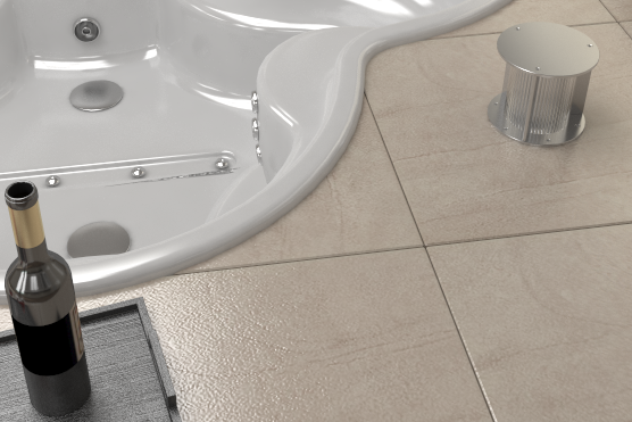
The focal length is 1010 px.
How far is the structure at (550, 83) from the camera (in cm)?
155.4
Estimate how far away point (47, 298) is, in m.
1.042
